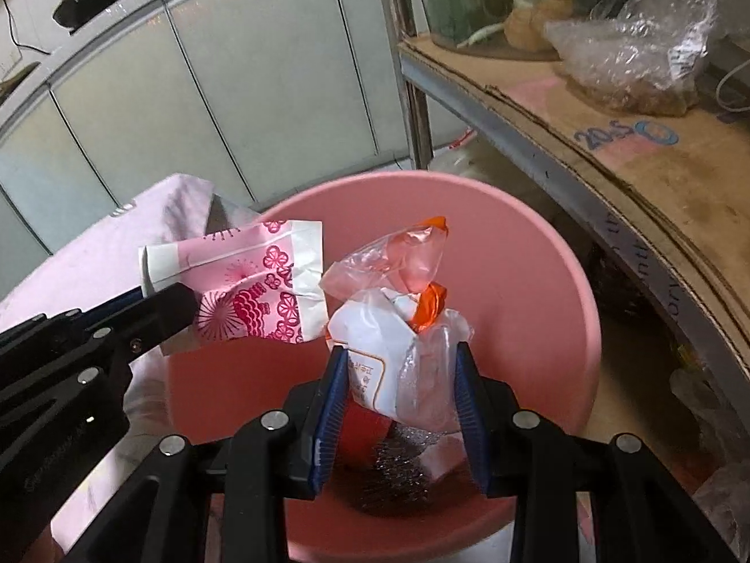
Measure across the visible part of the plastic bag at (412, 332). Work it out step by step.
Real size ≈ 4.1 cm
Endpoints: (347, 348), (464, 320)
Apparent size = sqrt((464 - 347)^2 + (348 - 320)^2) = 120 px
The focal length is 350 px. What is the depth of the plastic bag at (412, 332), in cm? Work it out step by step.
Depth = focal length * real size / apparent size = 350 * 4.1 / 120 = 12.0 cm
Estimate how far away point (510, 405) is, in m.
0.08
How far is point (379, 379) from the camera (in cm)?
10.5
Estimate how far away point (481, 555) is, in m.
0.39
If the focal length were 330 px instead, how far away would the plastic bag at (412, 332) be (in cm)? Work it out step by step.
Depth = focal length * real size / apparent size = 330 * 4.1 / 120 = 11.3 cm
